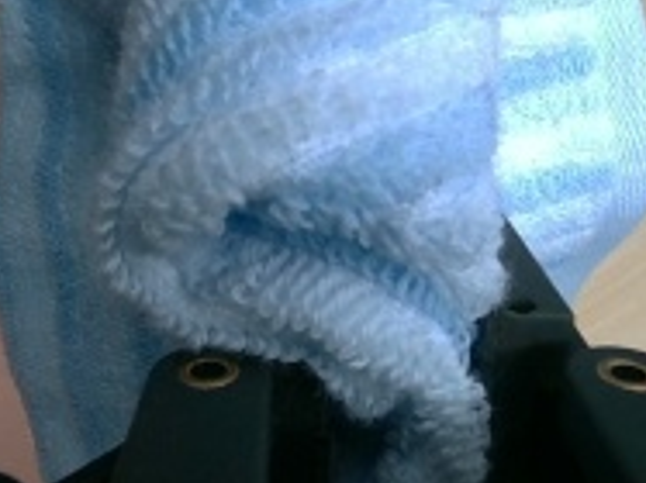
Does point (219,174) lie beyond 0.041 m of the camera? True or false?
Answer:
true
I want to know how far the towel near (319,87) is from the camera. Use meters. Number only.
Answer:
0.076
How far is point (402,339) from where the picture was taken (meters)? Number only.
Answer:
0.075
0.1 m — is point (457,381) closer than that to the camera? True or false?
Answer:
true
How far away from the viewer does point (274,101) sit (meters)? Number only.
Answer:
0.075
